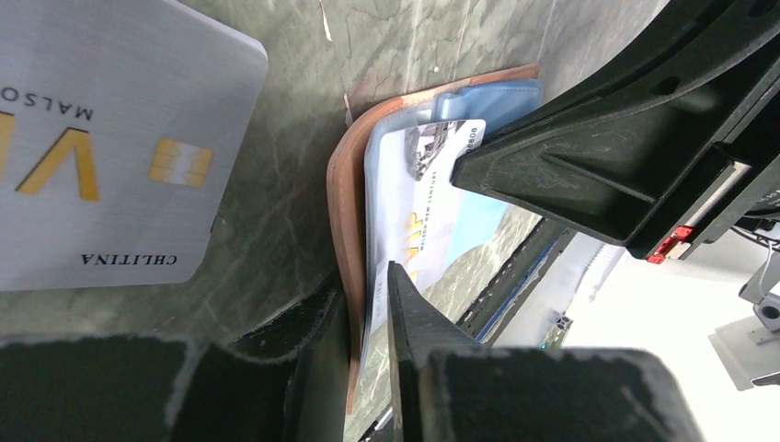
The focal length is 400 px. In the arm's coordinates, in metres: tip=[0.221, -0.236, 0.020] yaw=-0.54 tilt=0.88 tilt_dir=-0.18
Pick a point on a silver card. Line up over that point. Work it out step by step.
Silver card: pixel (131, 77)
Spot straight below the gripper: (372, 270)
Error right in the picture ≈ -0.058 m
Error up in the picture ≈ 0.082 m
Picture right, in the arm's axes = (cos(yaw), sin(yaw)) = (cos(-0.54), sin(-0.54)) = (0.858, -0.514)
Picture up, in the arm's axes = (-sin(yaw), cos(yaw)) = (0.514, 0.858)
Move = error right × picture right + error up × picture up = -0.058 × (0.858, -0.514) + 0.082 × (0.514, 0.858) = (-0.008, 0.100) m
Target = tip + move = (0.221, -0.236) + (-0.008, 0.100) = (0.213, -0.136) m
Length of the move = √((-0.008)² + 0.100²) = 0.100 m
Lined up before the move (within 0.02 m)? 0.100 ≥ 0.02, so no
